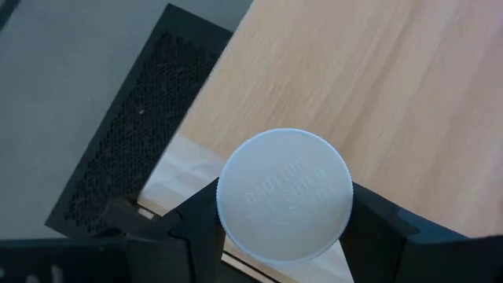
Q: Check whether the width of the white cap is under 2 cm. Return a boolean.
A: false
